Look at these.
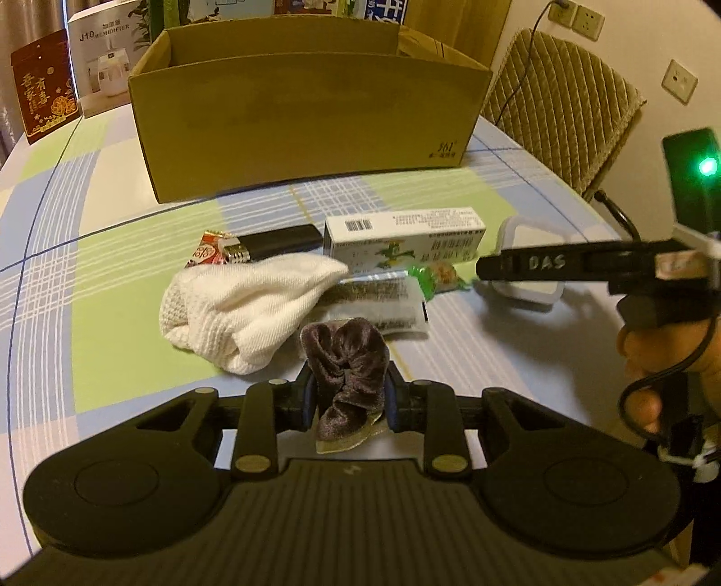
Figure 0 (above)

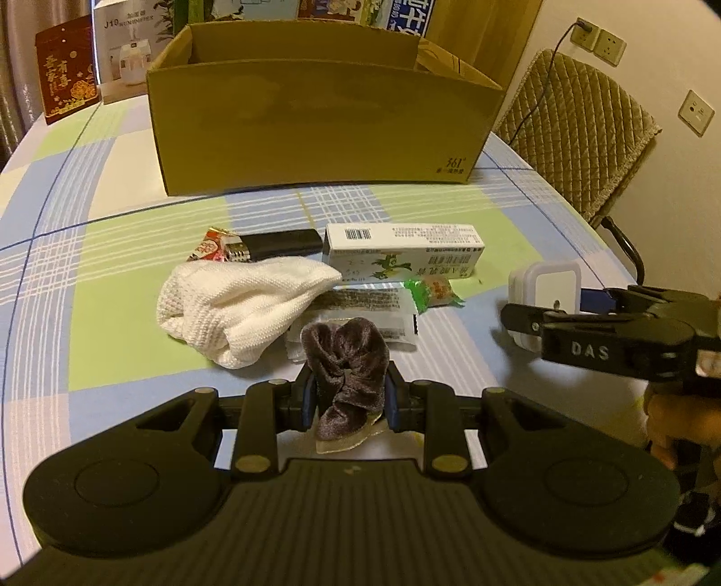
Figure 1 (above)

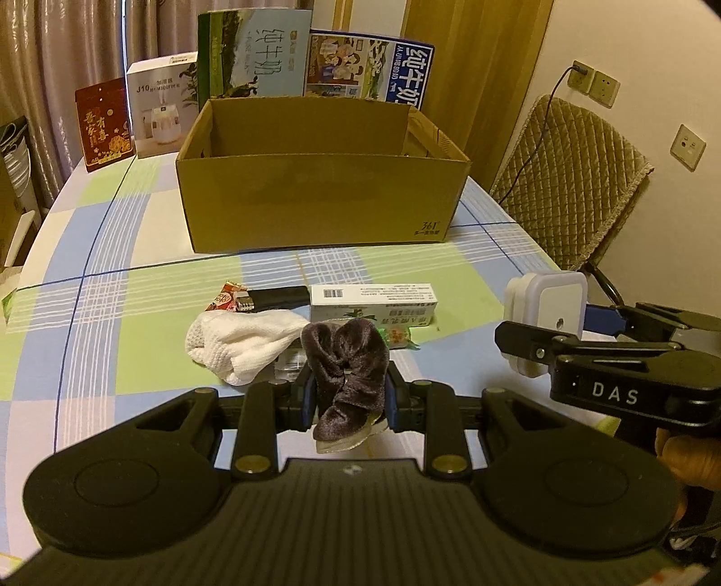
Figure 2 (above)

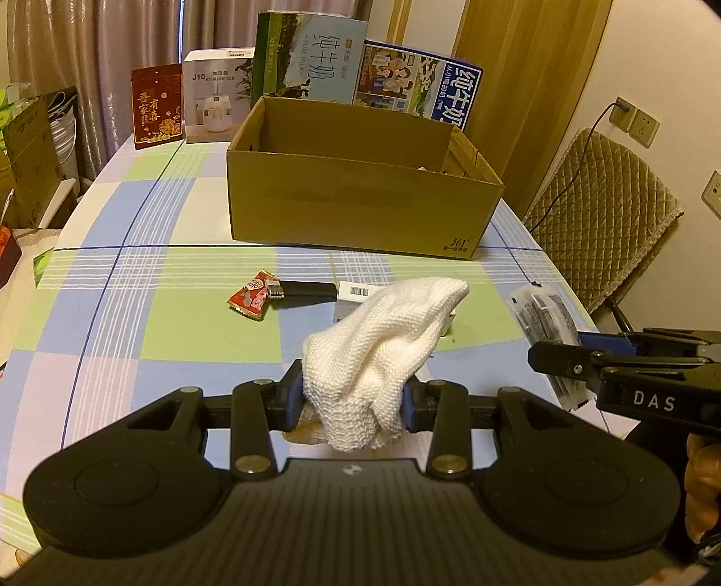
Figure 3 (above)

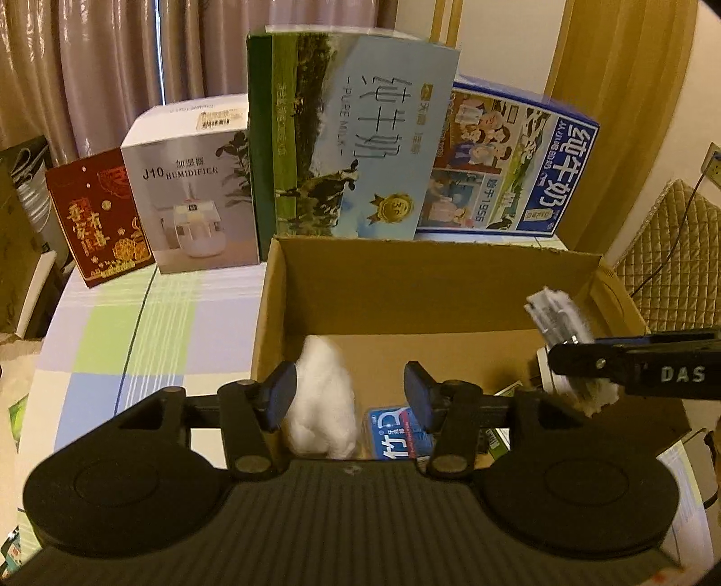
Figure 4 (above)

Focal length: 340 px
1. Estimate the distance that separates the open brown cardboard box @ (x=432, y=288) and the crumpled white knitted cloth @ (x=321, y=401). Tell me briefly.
They're about 142 millimetres apart.
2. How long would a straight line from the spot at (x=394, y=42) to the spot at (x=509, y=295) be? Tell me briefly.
My estimate is 270 millimetres.
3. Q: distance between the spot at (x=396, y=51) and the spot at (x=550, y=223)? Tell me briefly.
Approximately 399 millimetres.
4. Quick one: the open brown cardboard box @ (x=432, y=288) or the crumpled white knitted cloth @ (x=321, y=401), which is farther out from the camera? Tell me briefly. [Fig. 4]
I'd go with the open brown cardboard box.
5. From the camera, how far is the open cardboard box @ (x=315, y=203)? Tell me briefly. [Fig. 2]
The depth is 365 millimetres.
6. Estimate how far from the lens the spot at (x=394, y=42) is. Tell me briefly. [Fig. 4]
The spot at (x=394, y=42) sits about 243 millimetres away.
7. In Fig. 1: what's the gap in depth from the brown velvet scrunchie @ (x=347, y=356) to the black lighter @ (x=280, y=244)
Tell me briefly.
My estimate is 109 millimetres.
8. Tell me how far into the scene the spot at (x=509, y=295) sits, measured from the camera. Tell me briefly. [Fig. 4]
316 millimetres from the camera.
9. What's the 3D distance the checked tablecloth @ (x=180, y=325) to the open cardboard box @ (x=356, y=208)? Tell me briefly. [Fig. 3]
My estimate is 238 millimetres.
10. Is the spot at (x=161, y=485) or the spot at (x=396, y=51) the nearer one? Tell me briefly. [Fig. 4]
The spot at (x=161, y=485), it seems.
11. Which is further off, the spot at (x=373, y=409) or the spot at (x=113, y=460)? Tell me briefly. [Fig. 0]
The spot at (x=373, y=409), I'd say.
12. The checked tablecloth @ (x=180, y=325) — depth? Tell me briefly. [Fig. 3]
Approximately 317 millimetres.
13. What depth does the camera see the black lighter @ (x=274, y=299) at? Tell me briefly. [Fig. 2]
Depth: 330 millimetres.
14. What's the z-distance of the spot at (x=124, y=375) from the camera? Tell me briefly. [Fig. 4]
About 280 millimetres.
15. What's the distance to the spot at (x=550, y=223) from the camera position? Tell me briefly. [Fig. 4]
I'd say 493 millimetres.
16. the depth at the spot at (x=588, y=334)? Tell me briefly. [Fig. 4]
The spot at (x=588, y=334) sits about 166 millimetres away.
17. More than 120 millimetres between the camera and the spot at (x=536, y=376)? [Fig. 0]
yes
